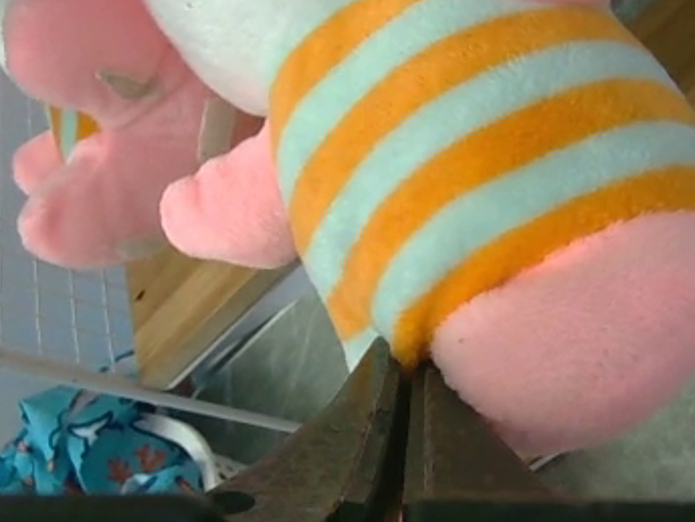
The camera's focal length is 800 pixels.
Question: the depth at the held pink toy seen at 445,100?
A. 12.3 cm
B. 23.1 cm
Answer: A

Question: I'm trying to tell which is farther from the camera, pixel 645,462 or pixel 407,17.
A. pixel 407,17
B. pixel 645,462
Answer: B

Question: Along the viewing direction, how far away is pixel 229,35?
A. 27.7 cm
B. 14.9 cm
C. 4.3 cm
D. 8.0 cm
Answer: B

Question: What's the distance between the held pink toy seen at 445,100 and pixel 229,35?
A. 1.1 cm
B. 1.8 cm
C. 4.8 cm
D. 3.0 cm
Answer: C

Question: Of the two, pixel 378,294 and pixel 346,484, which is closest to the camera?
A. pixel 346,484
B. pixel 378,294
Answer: A

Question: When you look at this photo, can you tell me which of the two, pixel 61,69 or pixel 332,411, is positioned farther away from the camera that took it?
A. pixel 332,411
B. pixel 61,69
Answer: B

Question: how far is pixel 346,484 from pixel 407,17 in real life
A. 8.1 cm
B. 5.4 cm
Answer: A

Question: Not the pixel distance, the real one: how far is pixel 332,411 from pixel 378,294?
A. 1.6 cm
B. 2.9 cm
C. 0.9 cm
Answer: B

